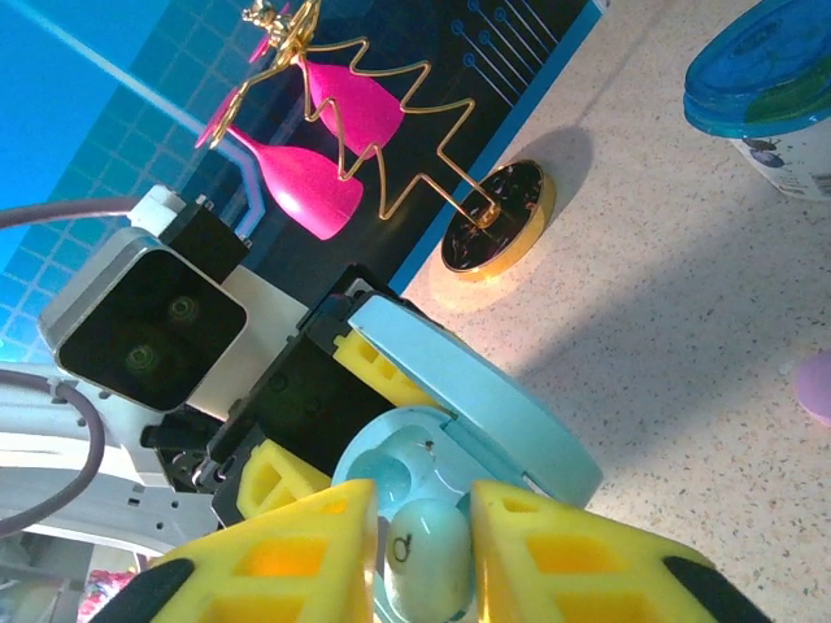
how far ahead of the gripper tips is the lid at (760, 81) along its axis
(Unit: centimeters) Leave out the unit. 24.8
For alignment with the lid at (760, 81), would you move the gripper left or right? right
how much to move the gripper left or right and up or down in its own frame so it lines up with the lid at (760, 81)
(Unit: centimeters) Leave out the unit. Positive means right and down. [19.2, -6.6]
